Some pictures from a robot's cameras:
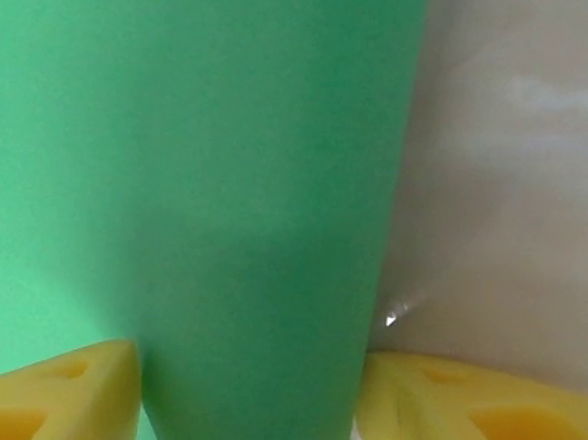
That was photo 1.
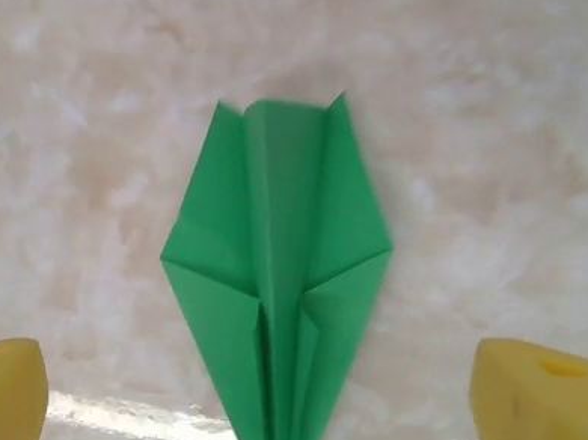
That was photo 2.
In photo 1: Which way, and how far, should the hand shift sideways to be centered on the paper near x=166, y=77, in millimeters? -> Around 13 mm to the left.
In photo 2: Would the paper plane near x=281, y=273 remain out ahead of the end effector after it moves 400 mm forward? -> no
